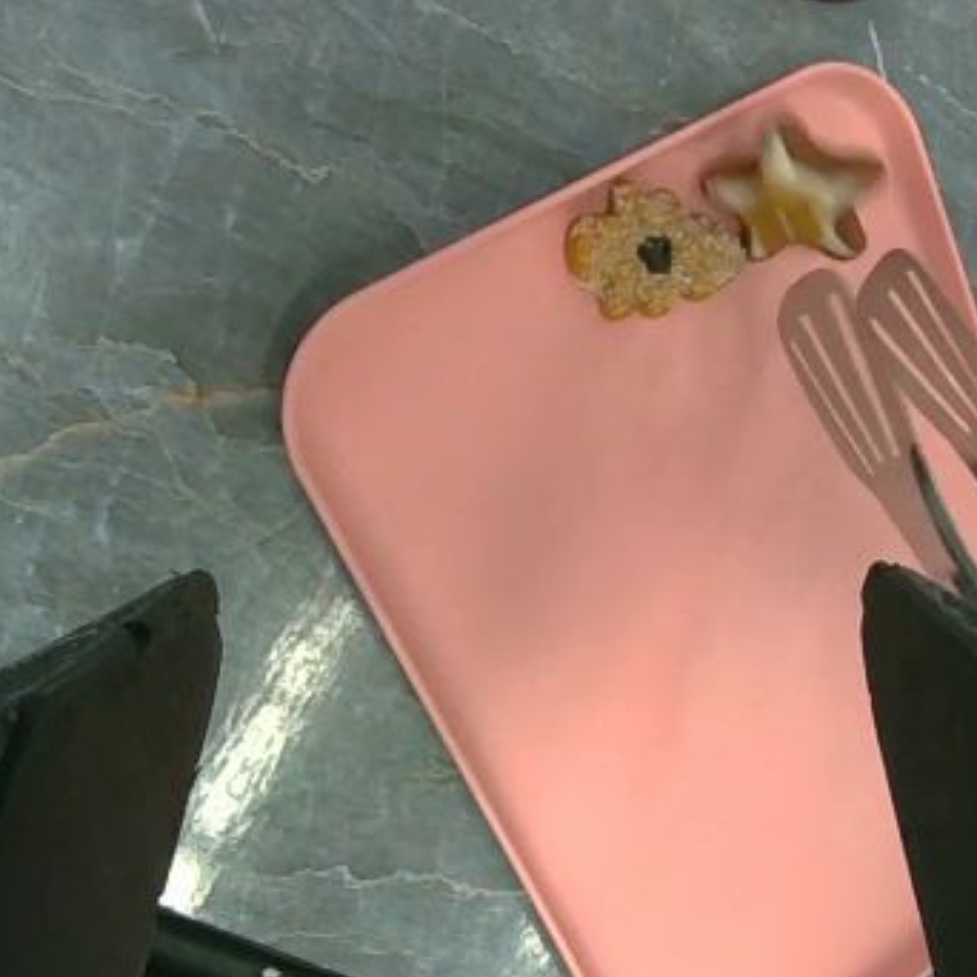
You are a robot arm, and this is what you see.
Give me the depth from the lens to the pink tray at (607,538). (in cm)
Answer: 33.7 cm
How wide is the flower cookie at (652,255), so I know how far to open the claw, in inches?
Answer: 1.5 in
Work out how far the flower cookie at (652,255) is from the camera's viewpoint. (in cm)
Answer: 32.2 cm
